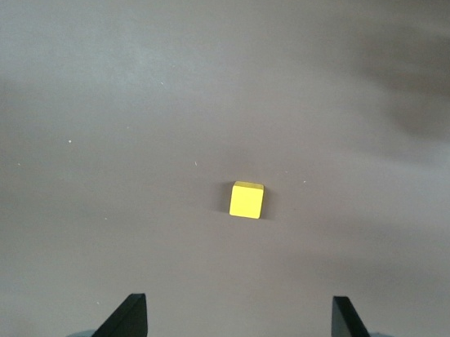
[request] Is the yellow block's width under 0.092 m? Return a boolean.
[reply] True
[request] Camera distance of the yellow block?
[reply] 0.51 m
